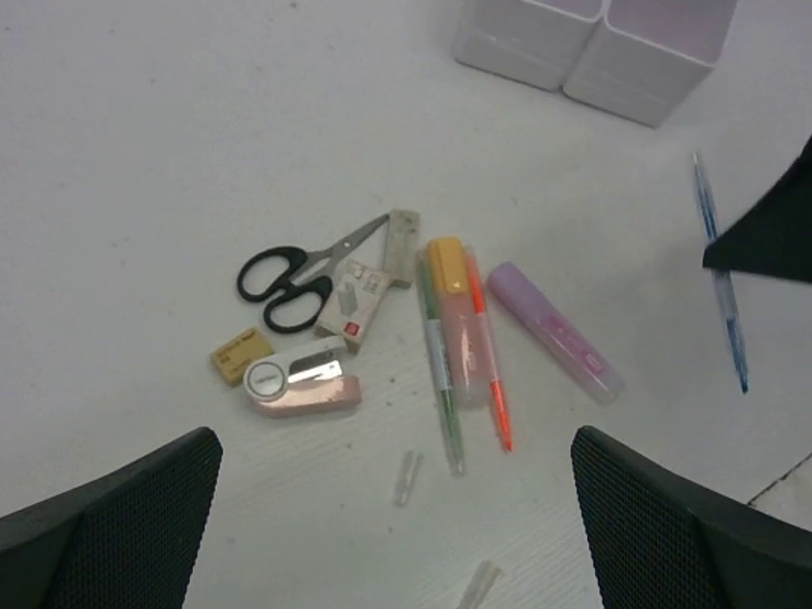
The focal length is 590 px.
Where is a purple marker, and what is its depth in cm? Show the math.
Pixel: (553, 330)
Endpoints: (493, 269), (615, 396)
Apparent span = sqrt((615 - 493)**2 + (396 - 269)**2) = 176 px
True span ~ 11.9 cm
Depth = focal length * true span / apparent span = 590 * 11.9 / 176 = 39.9 cm
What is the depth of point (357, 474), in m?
0.357
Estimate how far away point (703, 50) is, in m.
0.449
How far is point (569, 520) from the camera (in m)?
0.373
